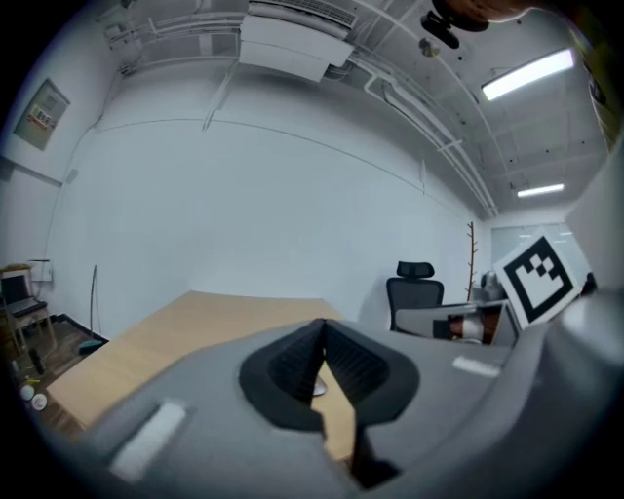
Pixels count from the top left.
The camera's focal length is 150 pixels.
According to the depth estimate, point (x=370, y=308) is 1.293 meters from the camera.
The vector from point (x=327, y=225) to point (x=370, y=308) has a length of 0.881 meters.
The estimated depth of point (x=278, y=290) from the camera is 0.996 meters.
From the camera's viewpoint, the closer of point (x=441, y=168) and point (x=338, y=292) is point (x=338, y=292).
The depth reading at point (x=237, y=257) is 0.903 meters.
